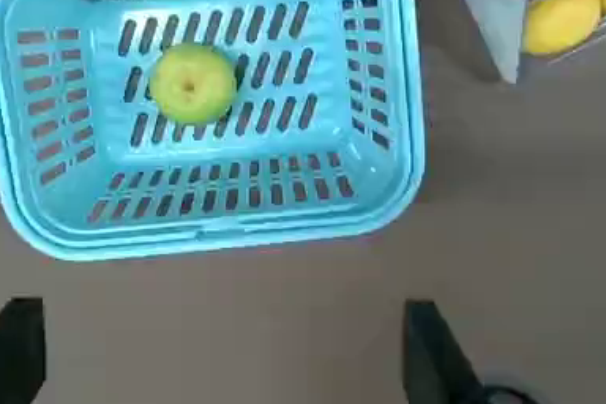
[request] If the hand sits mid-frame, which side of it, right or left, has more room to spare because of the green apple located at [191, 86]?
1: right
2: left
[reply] 1
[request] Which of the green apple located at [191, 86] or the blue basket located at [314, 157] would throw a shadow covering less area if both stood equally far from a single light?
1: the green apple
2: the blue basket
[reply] 1
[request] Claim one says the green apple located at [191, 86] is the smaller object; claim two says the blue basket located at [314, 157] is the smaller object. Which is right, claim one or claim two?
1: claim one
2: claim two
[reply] 1
